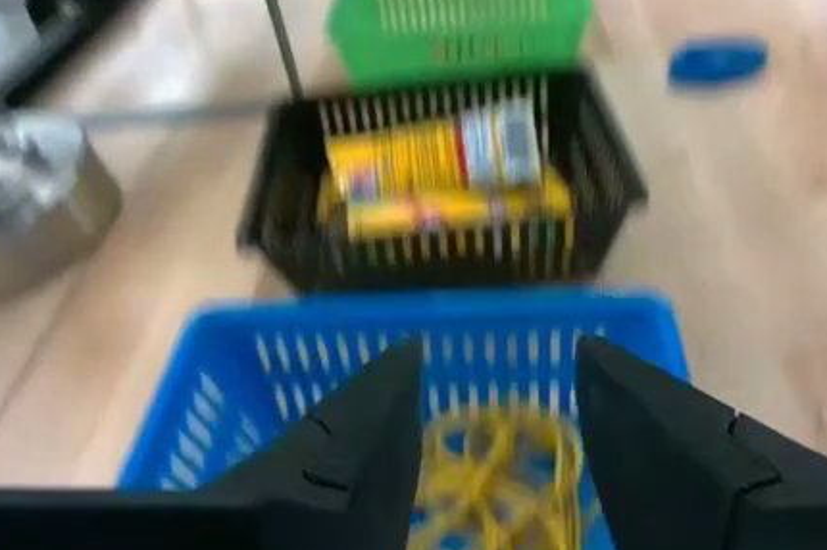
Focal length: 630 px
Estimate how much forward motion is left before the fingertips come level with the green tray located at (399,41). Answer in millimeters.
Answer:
269 mm
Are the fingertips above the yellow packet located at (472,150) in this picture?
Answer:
No
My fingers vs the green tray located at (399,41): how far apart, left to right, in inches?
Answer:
Left: 1.5 in
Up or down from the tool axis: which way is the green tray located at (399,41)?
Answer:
Up
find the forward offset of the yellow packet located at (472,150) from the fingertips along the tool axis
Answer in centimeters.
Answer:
16.8 cm
